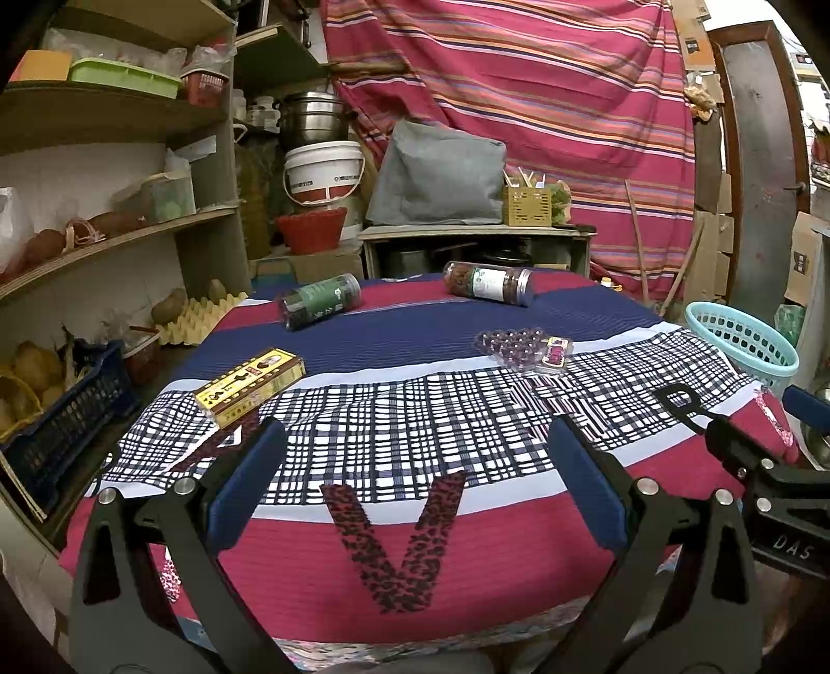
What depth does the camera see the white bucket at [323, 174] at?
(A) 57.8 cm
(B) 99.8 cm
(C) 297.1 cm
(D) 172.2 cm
(B)

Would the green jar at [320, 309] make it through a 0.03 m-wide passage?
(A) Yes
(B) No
(B)

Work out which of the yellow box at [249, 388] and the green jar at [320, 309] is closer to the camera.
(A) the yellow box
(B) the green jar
(A)

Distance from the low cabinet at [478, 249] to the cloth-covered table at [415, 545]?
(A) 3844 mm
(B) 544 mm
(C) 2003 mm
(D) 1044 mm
(D)

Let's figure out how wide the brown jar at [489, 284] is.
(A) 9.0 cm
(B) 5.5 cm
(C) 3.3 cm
(B)

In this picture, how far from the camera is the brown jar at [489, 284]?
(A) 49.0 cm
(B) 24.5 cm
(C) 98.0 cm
(A)

